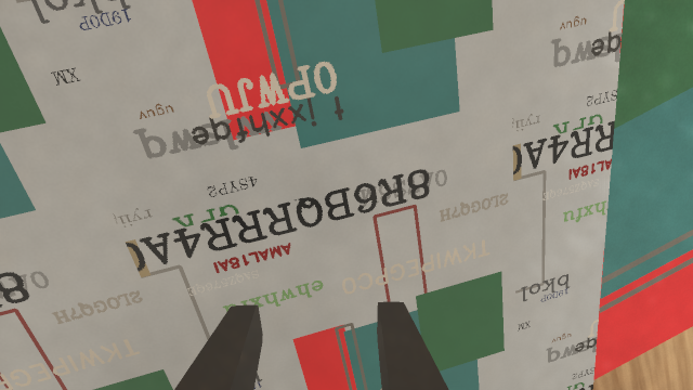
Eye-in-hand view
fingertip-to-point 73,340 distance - 77 millimeters
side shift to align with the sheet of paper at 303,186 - left: 5 millimeters
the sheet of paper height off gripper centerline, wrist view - up: 26 millimeters
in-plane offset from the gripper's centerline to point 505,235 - right: 64 millimeters and up: 1 millimeter
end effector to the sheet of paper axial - 27 millimeters
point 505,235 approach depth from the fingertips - 37 millimeters
